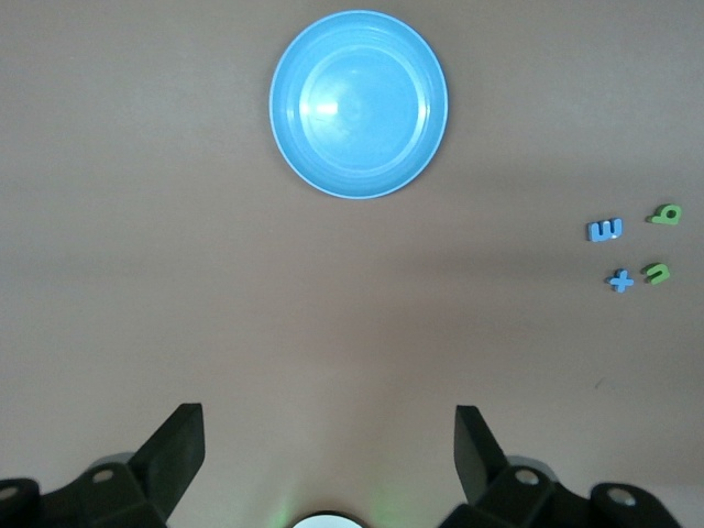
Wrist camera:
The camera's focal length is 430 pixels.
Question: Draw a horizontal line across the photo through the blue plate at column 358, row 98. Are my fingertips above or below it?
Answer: below

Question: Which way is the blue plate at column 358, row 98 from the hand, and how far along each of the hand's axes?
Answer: right: 1.3 centimetres, then up: 22.9 centimetres, then forward: 34.7 centimetres

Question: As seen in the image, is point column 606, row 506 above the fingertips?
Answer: no

